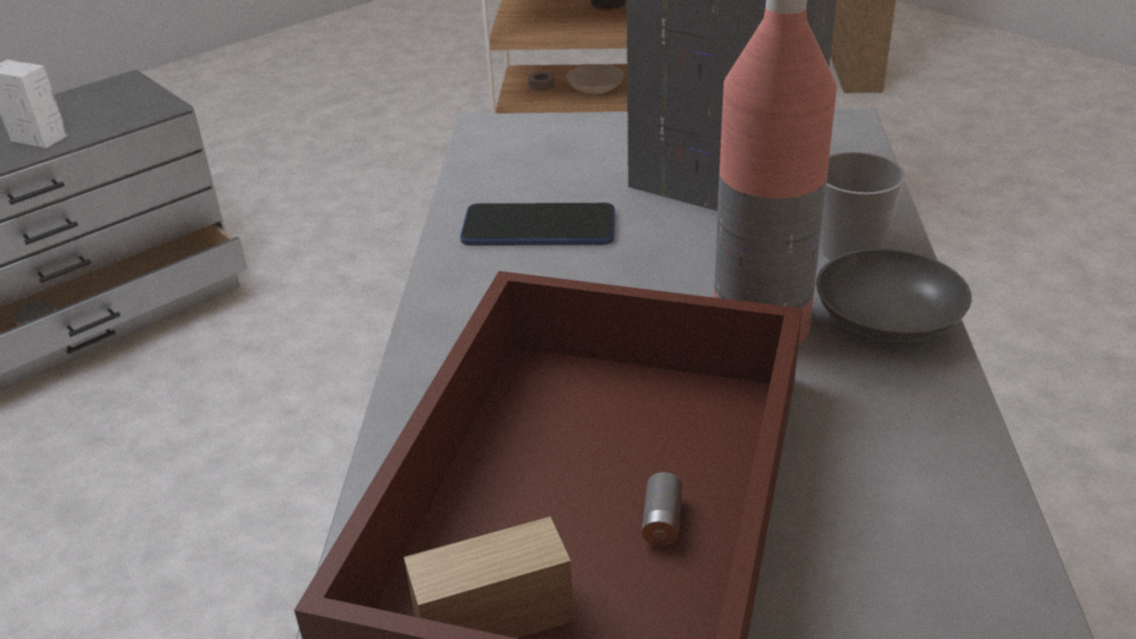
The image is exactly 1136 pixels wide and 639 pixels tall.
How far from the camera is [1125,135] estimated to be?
10.164 ft

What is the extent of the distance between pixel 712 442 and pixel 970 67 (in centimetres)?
305.2

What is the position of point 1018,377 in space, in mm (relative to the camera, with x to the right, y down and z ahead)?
(928, 119, 2246)

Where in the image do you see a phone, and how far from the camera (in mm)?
(539,224), 1139 mm

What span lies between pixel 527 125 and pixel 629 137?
216mm

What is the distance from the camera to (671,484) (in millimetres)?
792

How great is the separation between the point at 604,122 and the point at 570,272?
0.341 metres

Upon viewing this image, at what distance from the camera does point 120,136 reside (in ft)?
7.475

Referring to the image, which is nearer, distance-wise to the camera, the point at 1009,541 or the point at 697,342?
the point at 1009,541

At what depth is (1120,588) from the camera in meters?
1.796

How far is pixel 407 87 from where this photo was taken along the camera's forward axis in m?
3.567

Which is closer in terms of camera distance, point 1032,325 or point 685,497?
point 685,497

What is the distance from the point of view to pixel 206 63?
380.6 centimetres

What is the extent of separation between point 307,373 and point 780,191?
5.474ft

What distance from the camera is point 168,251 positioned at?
101.92 inches

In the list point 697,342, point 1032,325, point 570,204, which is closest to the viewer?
point 697,342

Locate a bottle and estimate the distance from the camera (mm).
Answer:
(774,165), 854 mm

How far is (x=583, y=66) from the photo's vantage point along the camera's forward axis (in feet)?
7.750

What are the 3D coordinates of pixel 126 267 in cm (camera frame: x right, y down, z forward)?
(-102.7, -12.2, 254.0)
